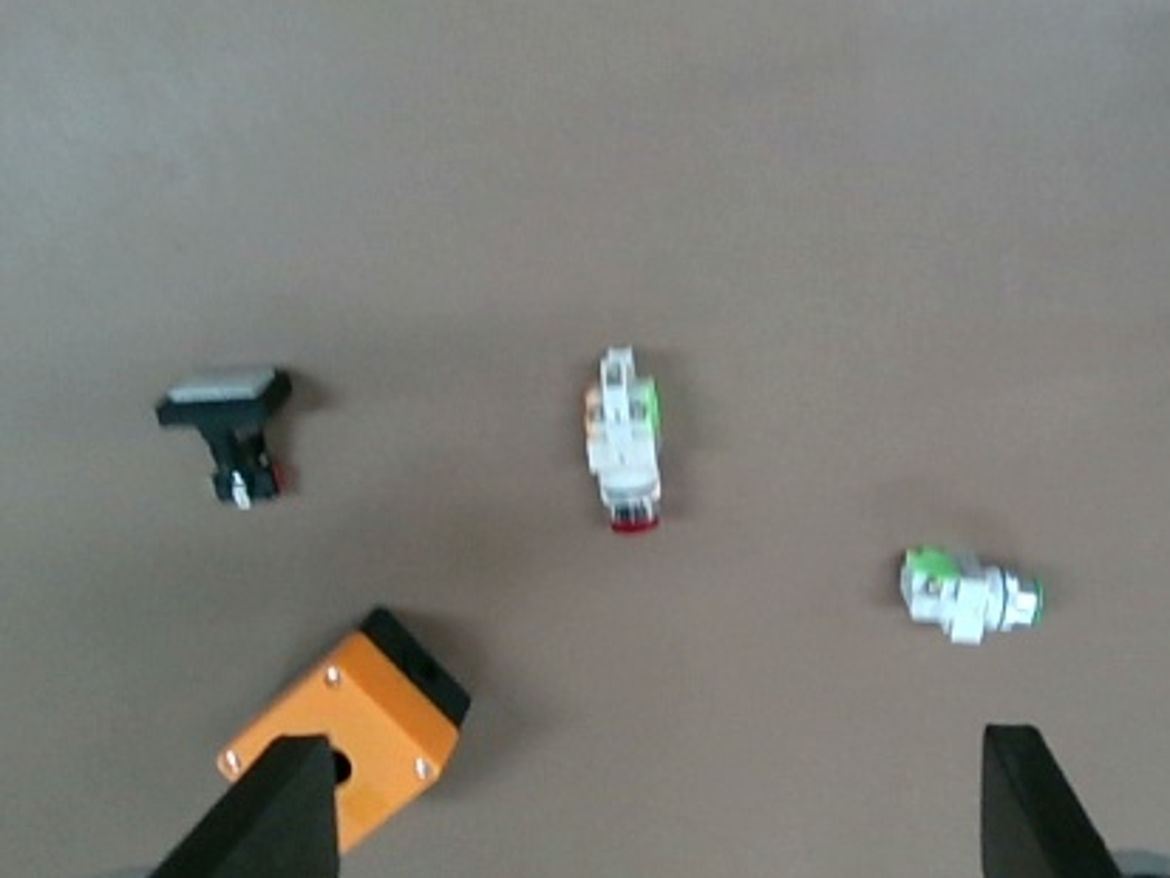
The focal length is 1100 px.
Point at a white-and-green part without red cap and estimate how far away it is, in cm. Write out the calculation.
Pixel: (967, 593)
Edge pixels: (898, 582), (1037, 620)
Apparent size = sqrt((1037 - 898)**2 + (620 - 582)**2) = 144 px
Actual size ~ 7.0 cm
Distance = focal length * actual size / apparent size = 1100 * 7.0 / 144 = 53.5 cm
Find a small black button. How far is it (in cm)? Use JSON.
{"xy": [233, 423], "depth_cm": 49.7}
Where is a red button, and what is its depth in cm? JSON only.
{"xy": [635, 528], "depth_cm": 51.0}
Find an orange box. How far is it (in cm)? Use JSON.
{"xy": [364, 720], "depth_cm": 48.7}
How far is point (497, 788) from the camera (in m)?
0.57
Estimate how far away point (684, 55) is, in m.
0.49
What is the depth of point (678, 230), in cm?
51.1
